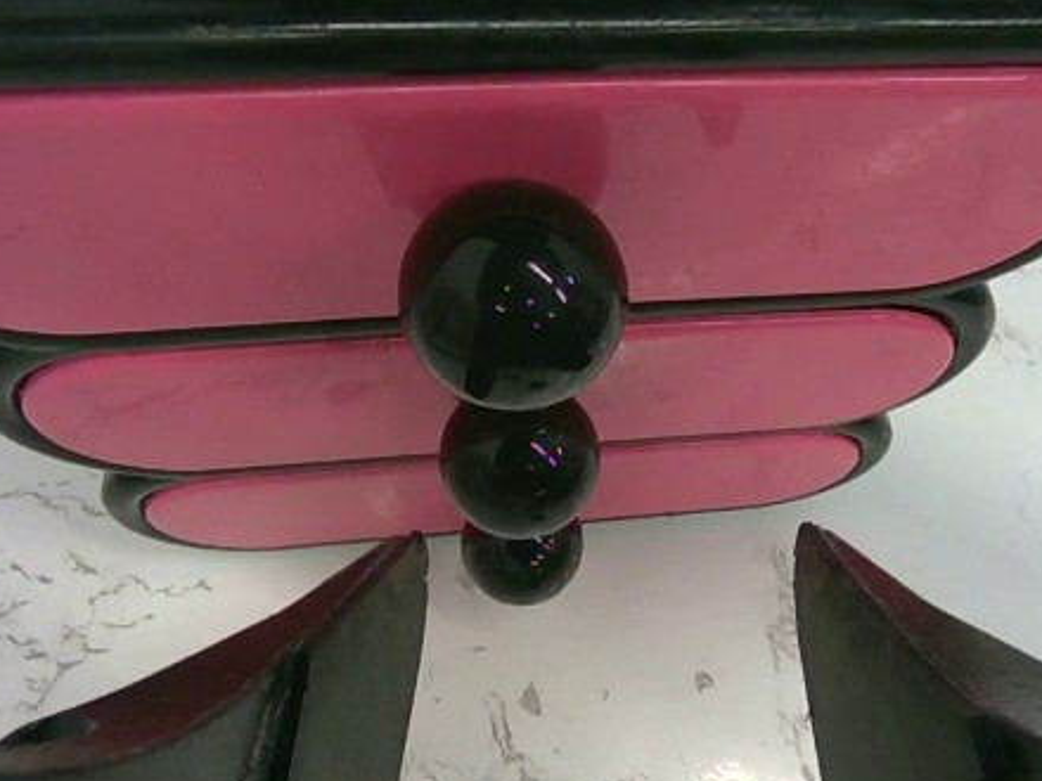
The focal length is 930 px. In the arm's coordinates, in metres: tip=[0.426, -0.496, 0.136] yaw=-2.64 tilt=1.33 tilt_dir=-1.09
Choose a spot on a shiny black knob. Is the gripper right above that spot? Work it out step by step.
Shiny black knob: at (510, 292)
Spot straight below the gripper: (587, 694)
Offset right in the picture ≈ -0.016 m
Offset up in the picture ≈ 0.019 m
Picture right, in the arm's axes = (cos(yaw), sin(yaw)) = (cos(-2.64), sin(-2.64)) = (-0.877, -0.481)
Picture up, in the arm's axes = (-sin(yaw), cos(yaw)) = (0.481, -0.877)
Move = offset right * picture right + offset up * picture up = -0.016 * (-0.877, -0.481) + 0.019 * (0.481, -0.877) = (0.023, -0.009) m
Goal = tip + move = (0.426, -0.496) + (0.023, -0.009) = (0.449, -0.505) m
Length of the move = sqrt(0.023^2 + (-0.009)^2) = 0.025 m
Lined up (within 0.02 m)? 0.025 >= 0.02, so no
